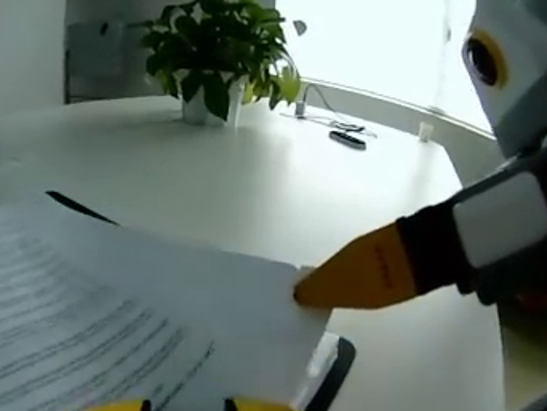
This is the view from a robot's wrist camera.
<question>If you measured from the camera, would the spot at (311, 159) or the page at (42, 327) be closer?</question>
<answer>the page at (42, 327)</answer>
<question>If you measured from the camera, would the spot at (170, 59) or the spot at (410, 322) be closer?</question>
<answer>the spot at (410, 322)</answer>
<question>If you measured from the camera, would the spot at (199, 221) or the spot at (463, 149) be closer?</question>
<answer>the spot at (199, 221)</answer>
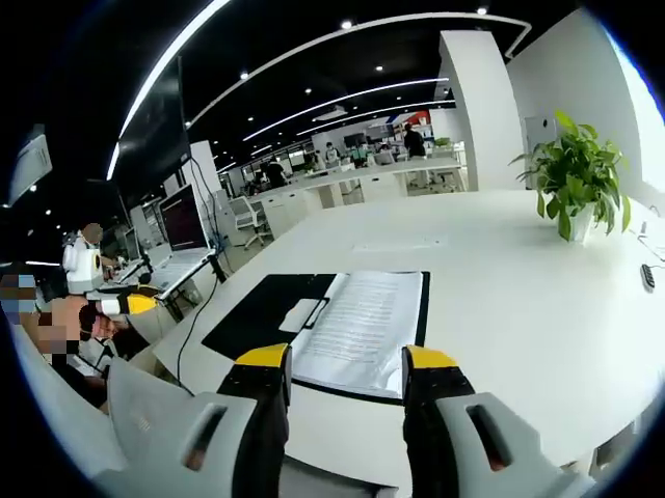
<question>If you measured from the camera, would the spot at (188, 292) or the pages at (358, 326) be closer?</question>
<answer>the pages at (358, 326)</answer>
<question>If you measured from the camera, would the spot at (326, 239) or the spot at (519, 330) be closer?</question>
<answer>the spot at (519, 330)</answer>
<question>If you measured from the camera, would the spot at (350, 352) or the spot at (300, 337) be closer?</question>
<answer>the spot at (350, 352)</answer>
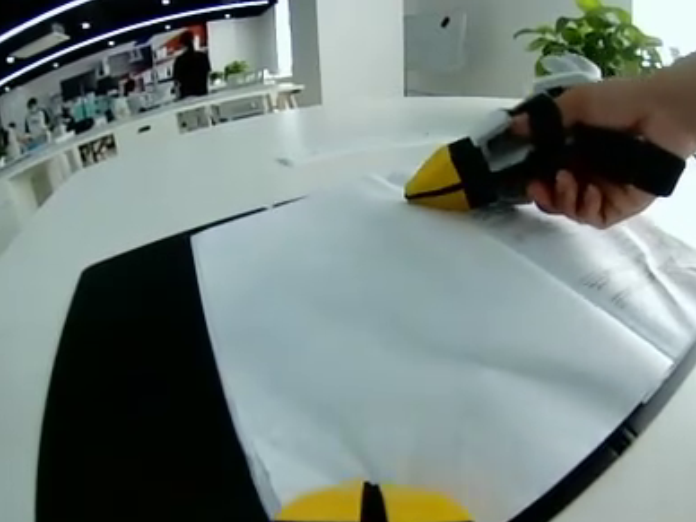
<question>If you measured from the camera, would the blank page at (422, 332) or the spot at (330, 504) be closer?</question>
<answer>the spot at (330, 504)</answer>
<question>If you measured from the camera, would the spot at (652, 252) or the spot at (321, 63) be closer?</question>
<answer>the spot at (652, 252)</answer>
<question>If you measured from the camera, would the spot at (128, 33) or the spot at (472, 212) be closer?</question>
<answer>the spot at (472, 212)</answer>
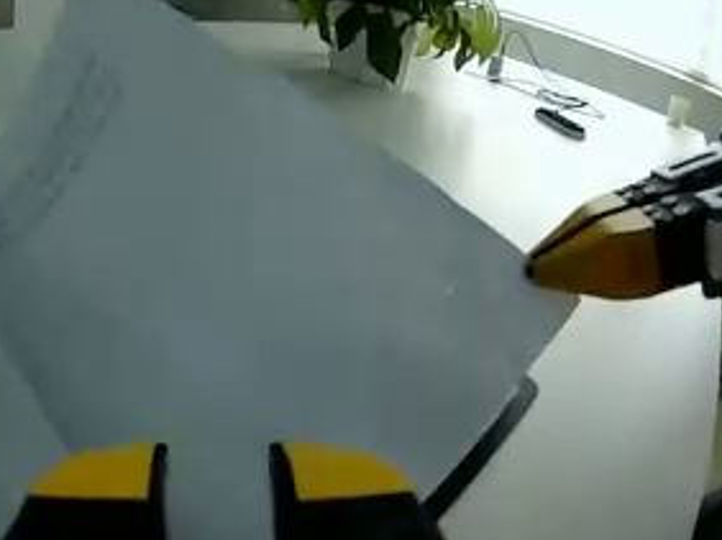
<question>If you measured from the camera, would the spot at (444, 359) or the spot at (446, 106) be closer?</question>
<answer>the spot at (444, 359)</answer>
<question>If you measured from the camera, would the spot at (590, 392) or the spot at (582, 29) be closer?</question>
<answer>the spot at (590, 392)</answer>
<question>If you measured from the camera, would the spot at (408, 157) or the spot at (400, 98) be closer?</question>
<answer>the spot at (408, 157)</answer>
